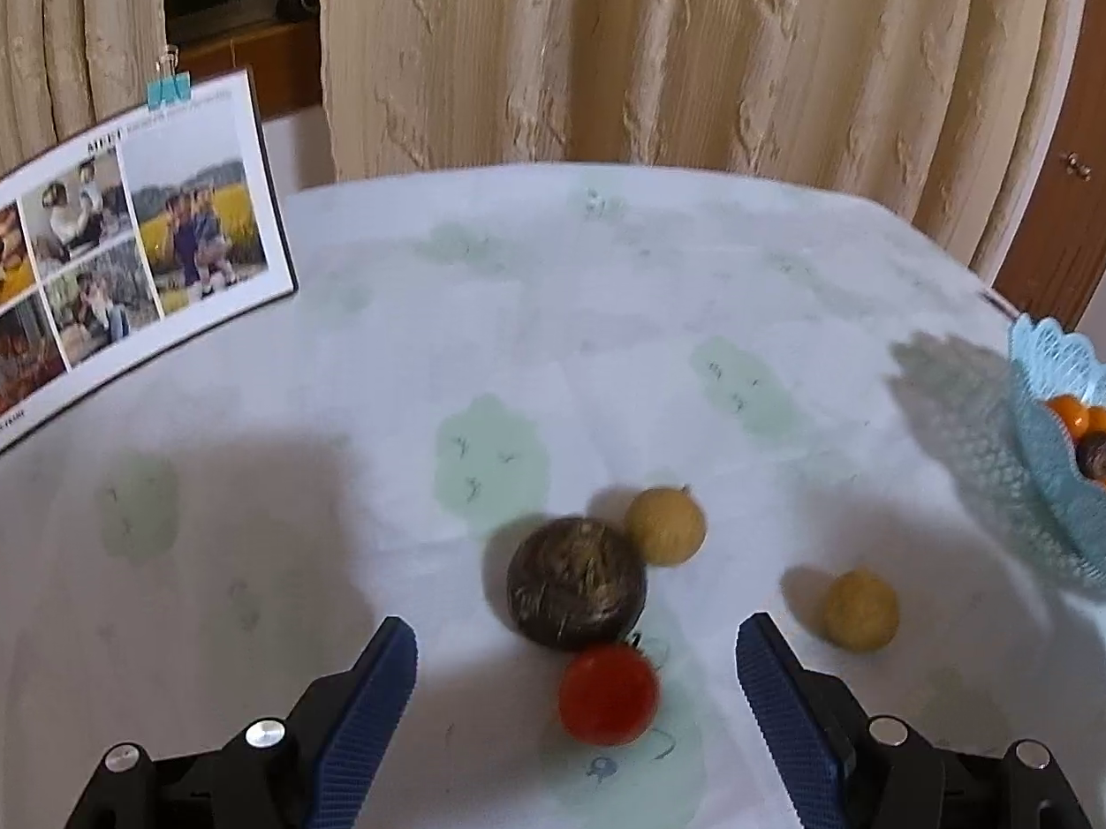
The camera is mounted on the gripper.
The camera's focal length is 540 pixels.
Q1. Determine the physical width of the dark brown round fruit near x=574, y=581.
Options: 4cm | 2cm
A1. 4cm

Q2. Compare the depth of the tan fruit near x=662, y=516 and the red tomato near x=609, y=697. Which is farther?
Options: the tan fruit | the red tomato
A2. the tan fruit

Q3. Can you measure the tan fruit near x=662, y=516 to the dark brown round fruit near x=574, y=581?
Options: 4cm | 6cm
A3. 4cm

